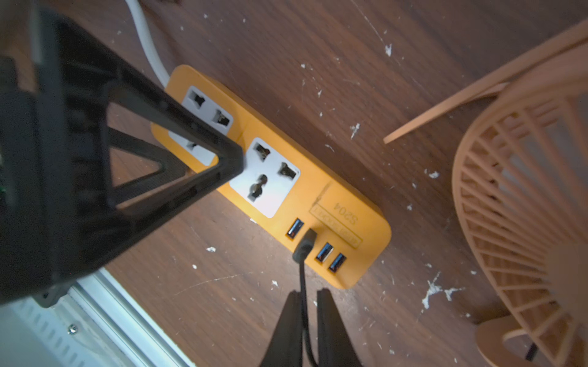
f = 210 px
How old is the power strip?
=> I can't tell its age from the photo.
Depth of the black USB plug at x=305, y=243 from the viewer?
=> about 0.112 meters
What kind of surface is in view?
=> It's a dark brown wood-look surface with scattered pale marks.
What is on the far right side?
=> It's a peach-coloured plastic basket with slatted sides.
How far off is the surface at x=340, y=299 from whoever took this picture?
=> about 0.155 meters
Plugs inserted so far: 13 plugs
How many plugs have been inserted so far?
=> 13 plugs
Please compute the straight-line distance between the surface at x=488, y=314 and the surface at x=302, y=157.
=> about 0.158 meters
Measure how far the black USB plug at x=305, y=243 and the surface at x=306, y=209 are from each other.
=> about 0.019 meters
